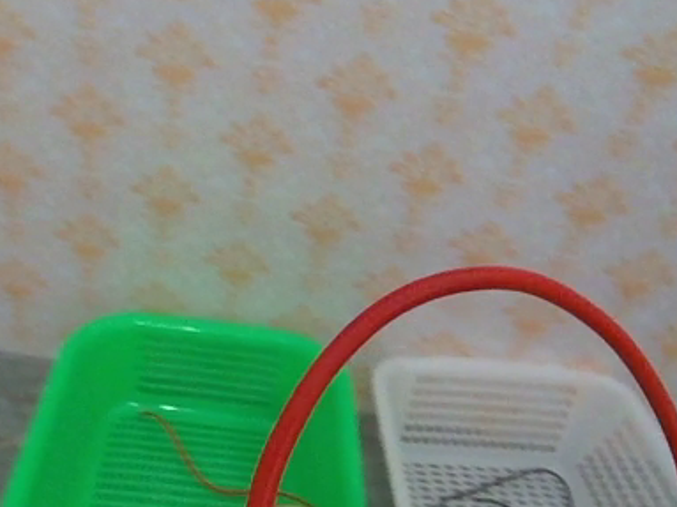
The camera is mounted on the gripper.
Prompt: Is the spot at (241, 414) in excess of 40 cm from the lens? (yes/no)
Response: yes

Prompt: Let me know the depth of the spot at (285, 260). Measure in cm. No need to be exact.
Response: ~64 cm

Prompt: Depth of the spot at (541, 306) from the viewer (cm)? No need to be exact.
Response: ~67 cm

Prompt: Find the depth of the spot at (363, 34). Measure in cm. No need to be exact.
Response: ~53 cm

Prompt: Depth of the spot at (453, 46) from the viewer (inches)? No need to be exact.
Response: ~21 in

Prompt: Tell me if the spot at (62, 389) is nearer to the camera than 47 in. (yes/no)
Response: yes

